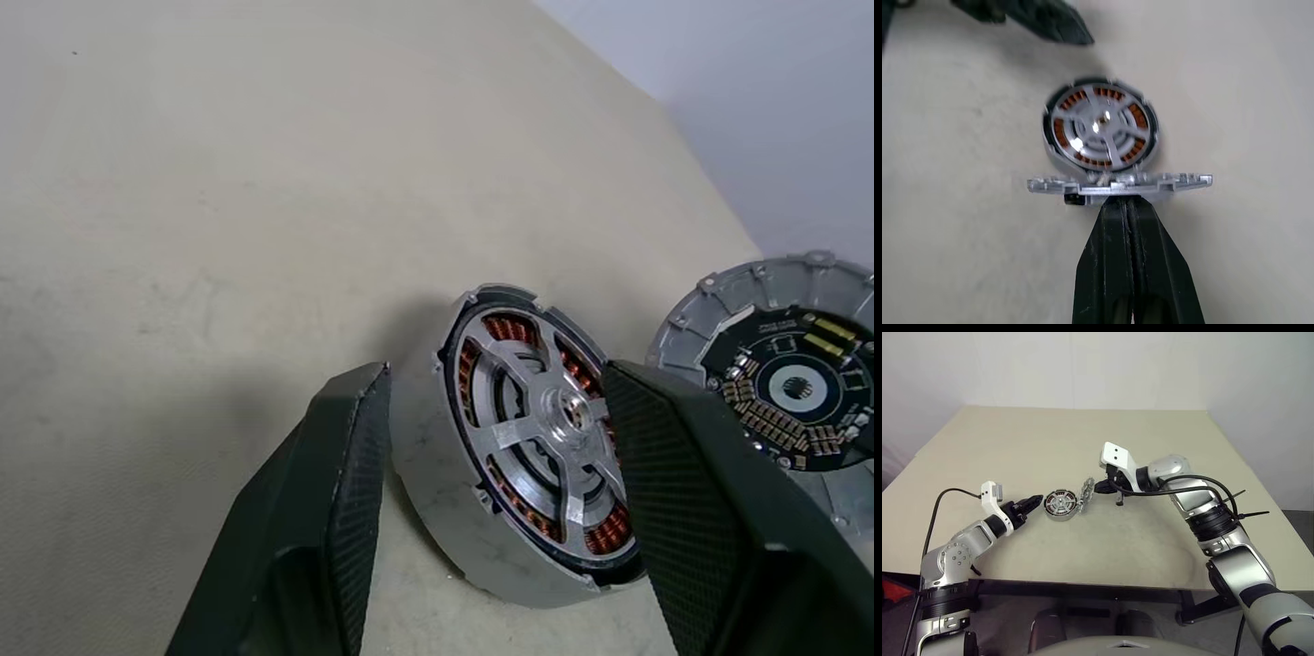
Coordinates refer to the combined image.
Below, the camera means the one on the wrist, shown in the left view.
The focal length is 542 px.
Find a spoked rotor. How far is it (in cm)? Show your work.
Pixel: (546, 410)
Edges: (476, 288), (535, 606)
Span in the image = √((535 - 476)² + (606 - 288)²) = 323 px
Physical span ≈ 8.1 cm
Depth = focal length · physical span / span in the image = 542 · 8.1 / 323 = 13.6 cm
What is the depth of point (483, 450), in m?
0.118
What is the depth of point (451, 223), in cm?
21.7
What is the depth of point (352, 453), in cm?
7.2
